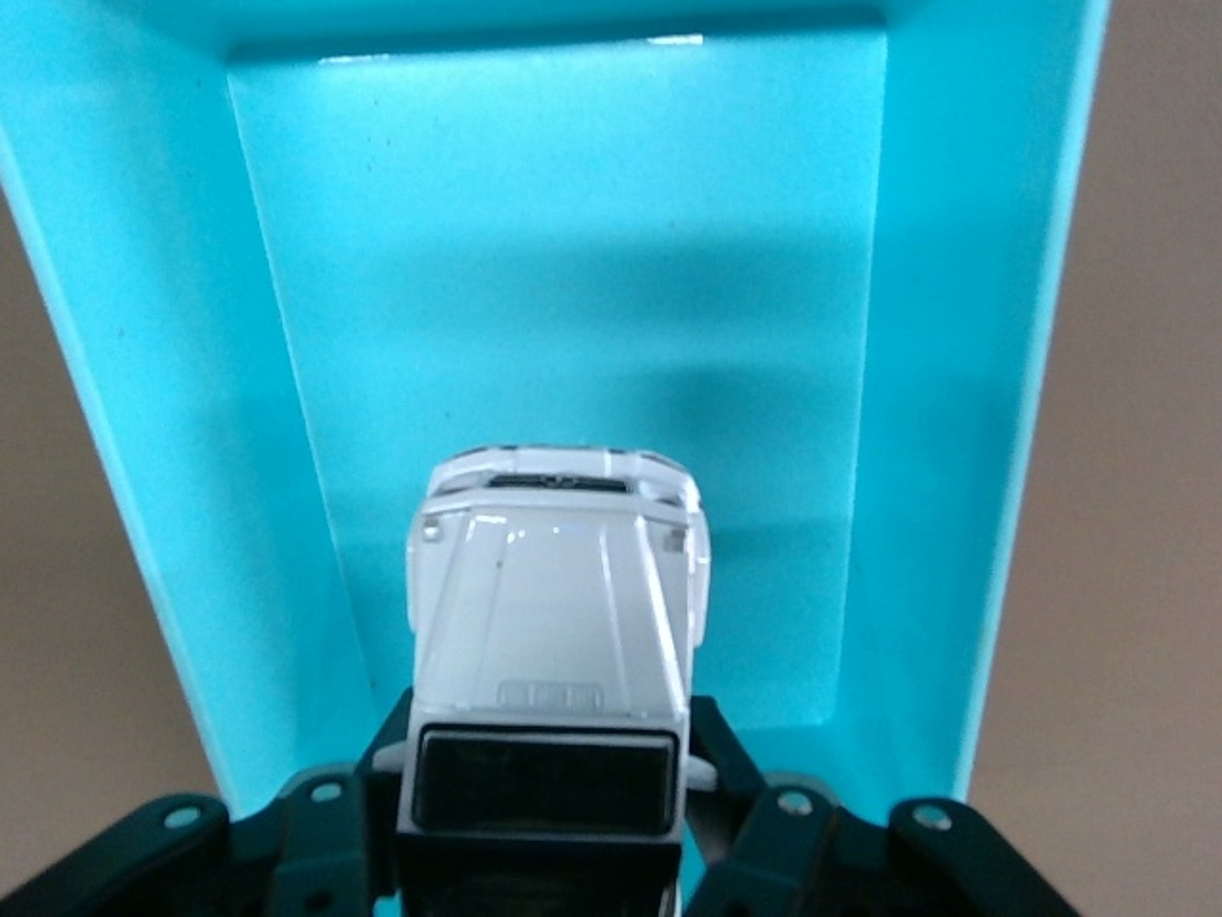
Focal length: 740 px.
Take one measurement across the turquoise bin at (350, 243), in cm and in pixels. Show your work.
Actual size ≈ 23.8 cm
Edge pixels: (84, 408), (1035, 408)
Size in the image = 1035 − 84 = 951 px
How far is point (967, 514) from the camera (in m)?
0.216
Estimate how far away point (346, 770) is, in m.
0.122
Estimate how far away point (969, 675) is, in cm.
22.2
